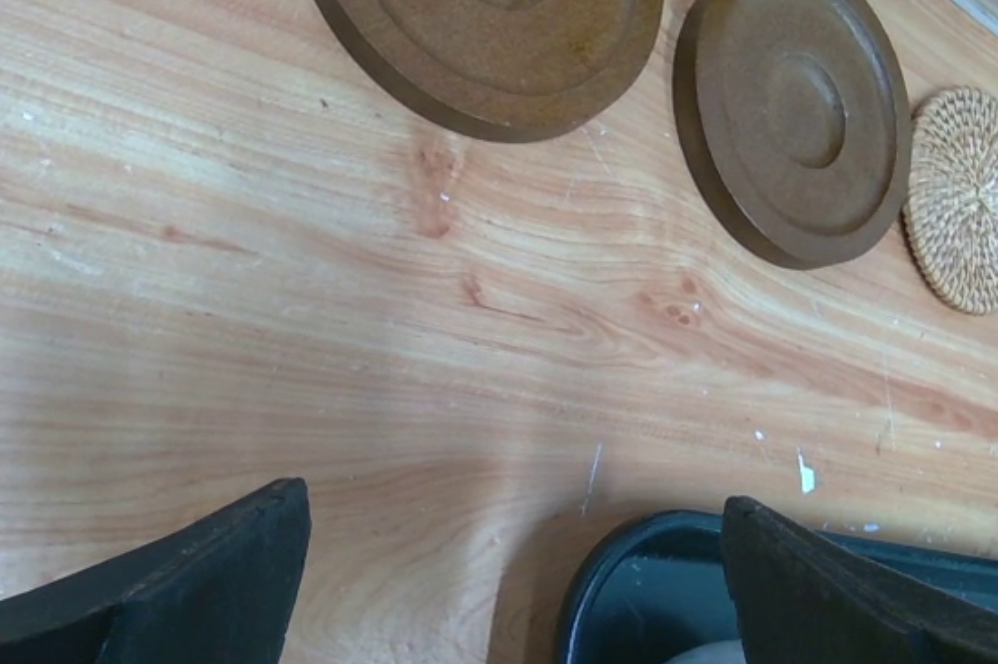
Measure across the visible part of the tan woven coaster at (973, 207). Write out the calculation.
Physical size ≈ 9.6 cm
Opposite edges: (971, 89), (971, 312)
Apparent size = 312 - 89 = 223 px
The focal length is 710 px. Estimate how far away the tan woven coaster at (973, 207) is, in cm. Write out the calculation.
Depth = focal length * physical size / apparent size = 710 * 9.6 / 223 = 30.6 cm
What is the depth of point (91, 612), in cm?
7.9
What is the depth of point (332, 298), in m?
0.179
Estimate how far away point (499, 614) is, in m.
0.199
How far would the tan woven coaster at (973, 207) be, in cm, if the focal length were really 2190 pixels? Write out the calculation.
Depth = focal length * physical size / apparent size = 2190 * 9.6 / 223 = 94.3 cm
